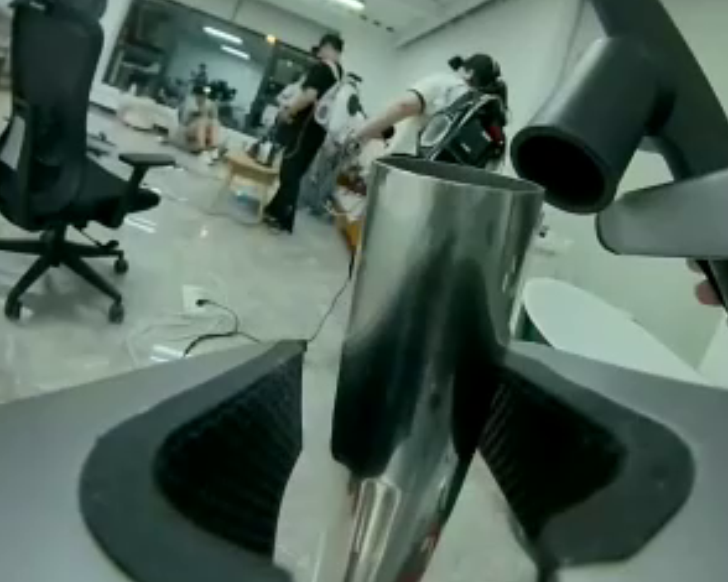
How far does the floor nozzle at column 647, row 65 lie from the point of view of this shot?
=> 0.09 m.
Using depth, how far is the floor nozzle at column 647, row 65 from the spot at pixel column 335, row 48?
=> 2.91 m.
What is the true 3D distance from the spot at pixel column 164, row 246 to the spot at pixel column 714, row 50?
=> 3.08 m.
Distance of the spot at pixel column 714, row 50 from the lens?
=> 1.10 m.
